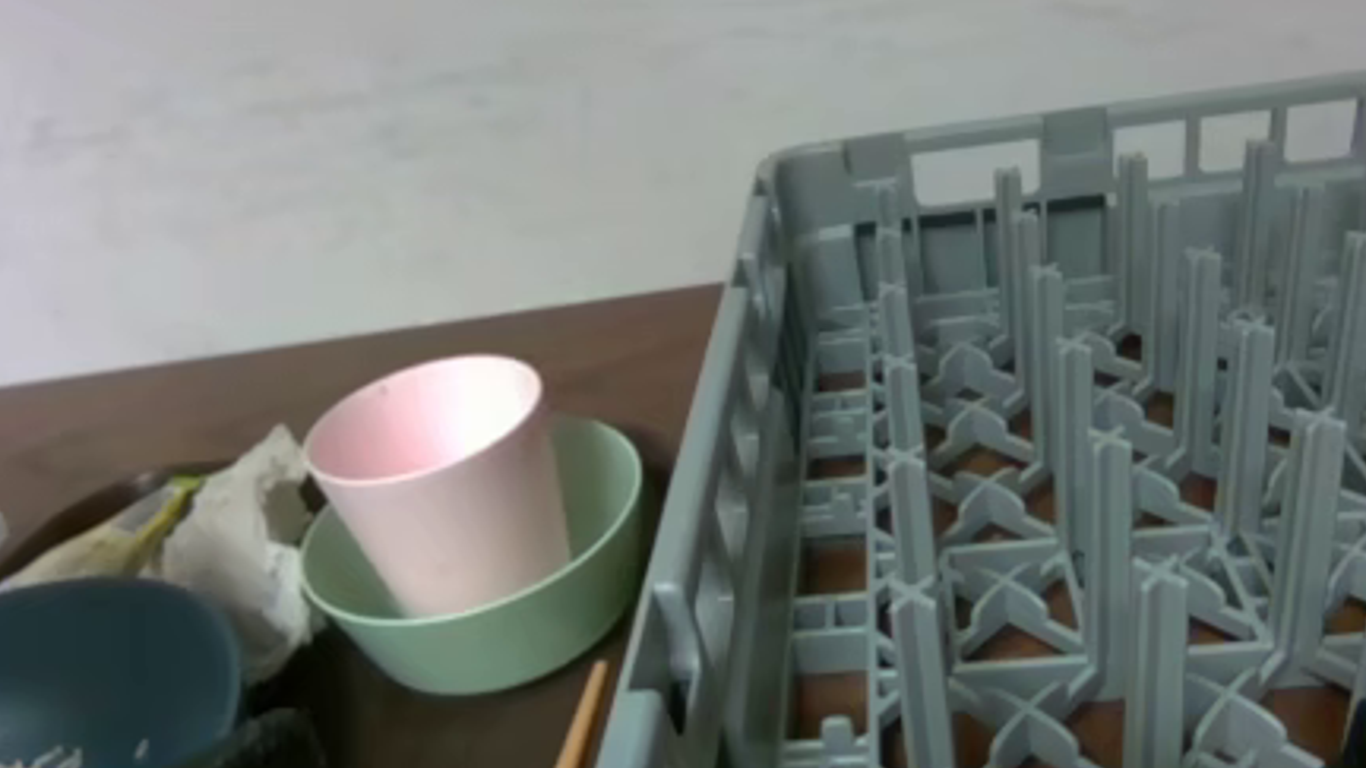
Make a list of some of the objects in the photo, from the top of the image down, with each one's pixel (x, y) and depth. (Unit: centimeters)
pink cup: [444, 475]; 29.8 cm
crumpled white paper: [235, 545]; 36.0 cm
light green bowl: [520, 640]; 32.1 cm

